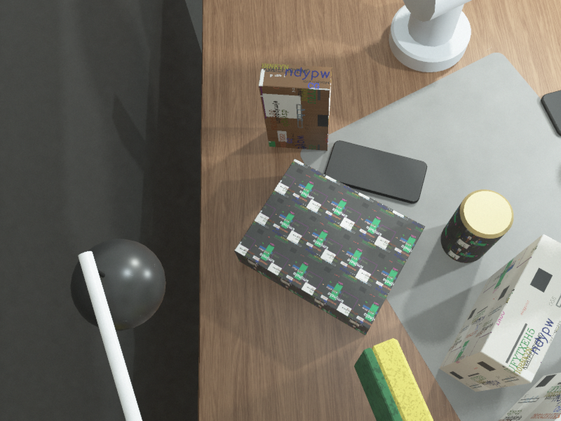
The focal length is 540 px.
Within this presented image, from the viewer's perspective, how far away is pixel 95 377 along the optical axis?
662mm

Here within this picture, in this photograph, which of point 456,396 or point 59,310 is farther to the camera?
point 456,396

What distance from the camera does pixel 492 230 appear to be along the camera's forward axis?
66.7 cm

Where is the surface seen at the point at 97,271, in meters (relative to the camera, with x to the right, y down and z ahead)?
(-0.115, 0.038, 0.340)

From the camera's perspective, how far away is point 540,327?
1.797 feet

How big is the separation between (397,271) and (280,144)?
10.87 inches

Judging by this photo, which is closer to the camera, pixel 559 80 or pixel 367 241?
pixel 367 241

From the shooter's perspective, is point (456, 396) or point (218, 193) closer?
point (456, 396)

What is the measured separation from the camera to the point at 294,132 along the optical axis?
81.3 centimetres

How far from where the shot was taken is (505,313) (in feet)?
1.819

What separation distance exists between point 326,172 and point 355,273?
18.1 cm

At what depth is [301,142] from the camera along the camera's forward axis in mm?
838

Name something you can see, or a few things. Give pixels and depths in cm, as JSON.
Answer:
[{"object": "ball", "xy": [123, 283], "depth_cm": 36.5}, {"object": "phone", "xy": [376, 171], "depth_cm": 82.9}, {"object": "box", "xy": [296, 105], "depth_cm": 74.1}]

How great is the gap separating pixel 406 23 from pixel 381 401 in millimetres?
697

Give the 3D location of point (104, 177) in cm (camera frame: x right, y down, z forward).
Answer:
(-24.0, -4.6, 73.8)

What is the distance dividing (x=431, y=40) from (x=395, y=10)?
0.124 m

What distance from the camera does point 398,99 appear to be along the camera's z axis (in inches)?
34.73

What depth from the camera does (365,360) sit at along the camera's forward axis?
37.5 centimetres
